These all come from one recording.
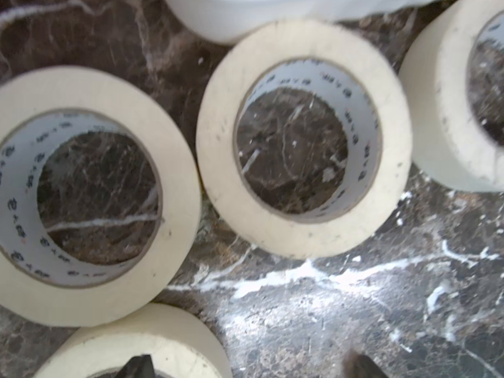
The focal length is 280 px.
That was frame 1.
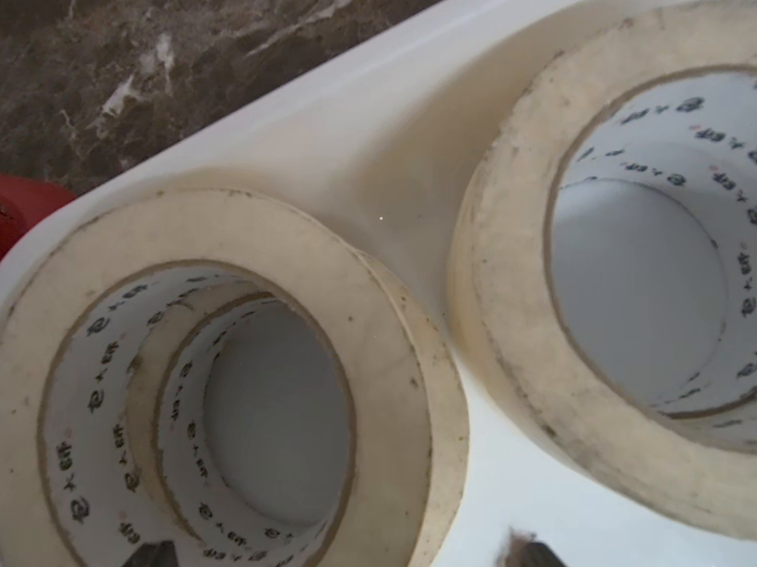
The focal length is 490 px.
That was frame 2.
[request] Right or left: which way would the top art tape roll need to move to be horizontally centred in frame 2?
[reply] left
